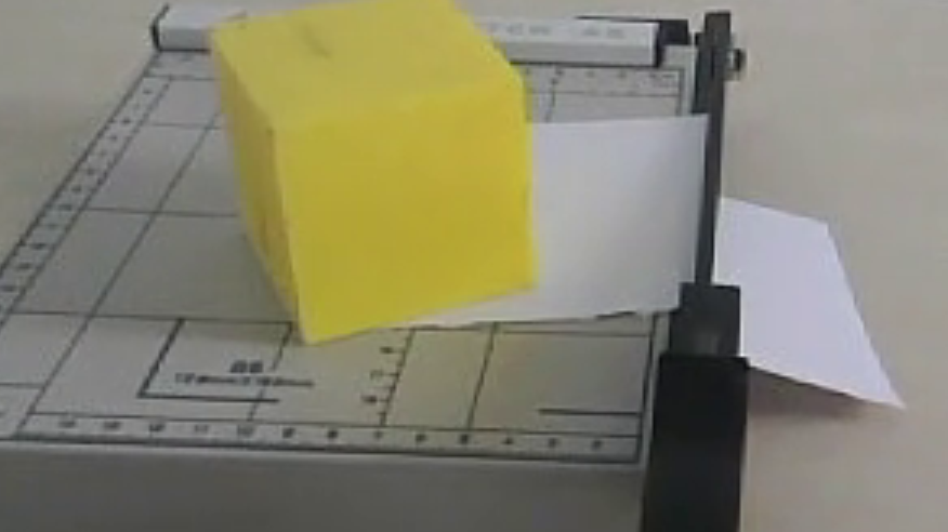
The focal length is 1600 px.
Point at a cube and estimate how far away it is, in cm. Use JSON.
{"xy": [371, 108], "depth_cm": 36.6}
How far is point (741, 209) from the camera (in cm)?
48.0
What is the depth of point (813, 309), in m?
0.455
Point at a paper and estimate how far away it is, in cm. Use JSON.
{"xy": [803, 329], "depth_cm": 44.6}
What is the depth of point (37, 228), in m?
0.433
